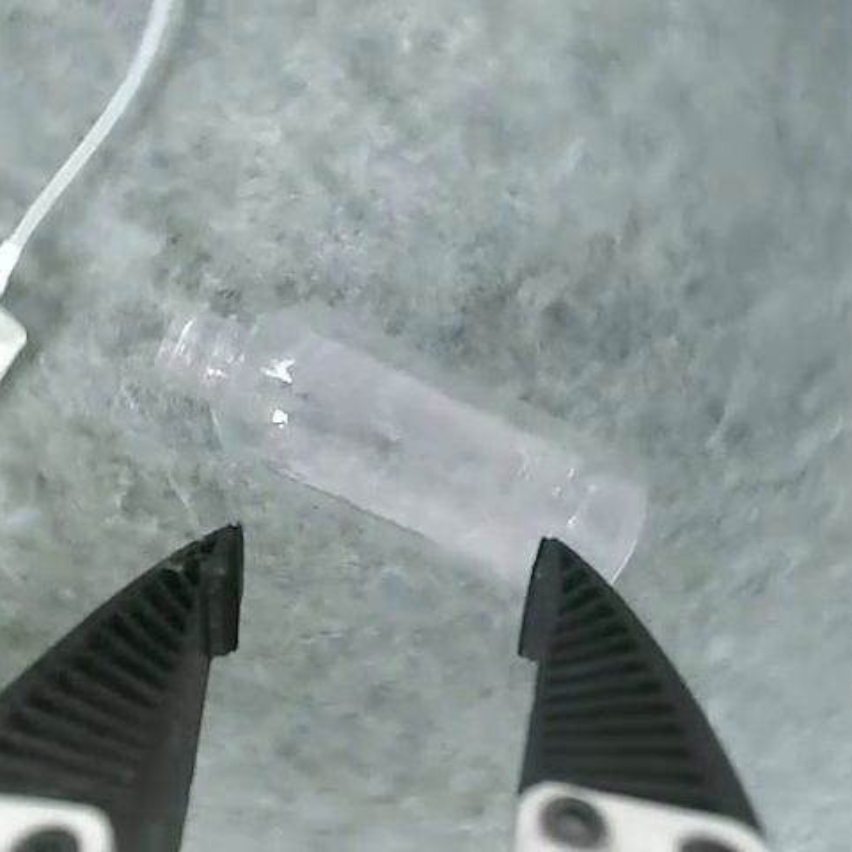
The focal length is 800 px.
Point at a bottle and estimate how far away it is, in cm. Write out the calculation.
Pixel: (481, 480)
Opposite edges: (168, 328), (632, 548)
Span in the image = sqrt((632 - 168)**2 + (548 - 328)**2) = 514 px
Real span ~ 14.3 cm
Distance from the camera = focal length * real span / span in the image = 800 * 14.3 / 514 = 22.3 cm
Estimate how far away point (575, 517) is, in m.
0.225
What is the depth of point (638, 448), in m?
0.221
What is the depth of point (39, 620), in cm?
21.3
